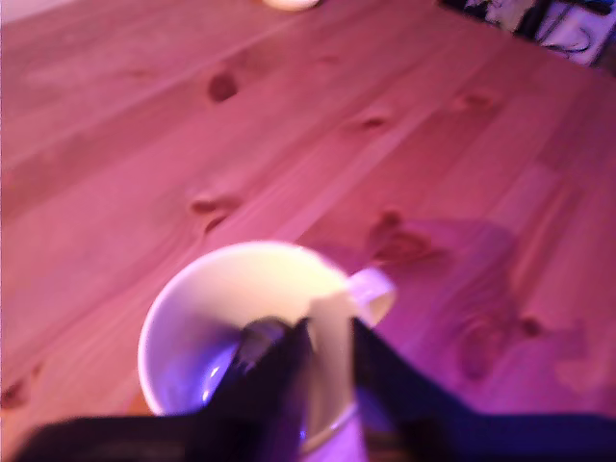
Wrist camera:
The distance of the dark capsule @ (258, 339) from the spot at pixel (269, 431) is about thirteen centimetres.
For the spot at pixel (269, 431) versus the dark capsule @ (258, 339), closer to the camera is the spot at pixel (269, 431).
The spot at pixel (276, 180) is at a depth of thirty-two centimetres.
